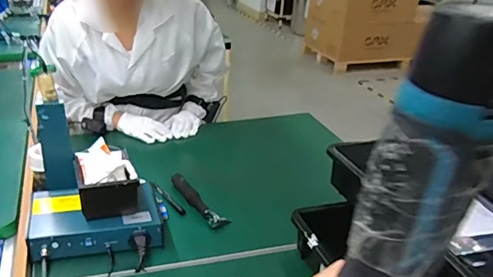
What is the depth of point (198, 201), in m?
0.955
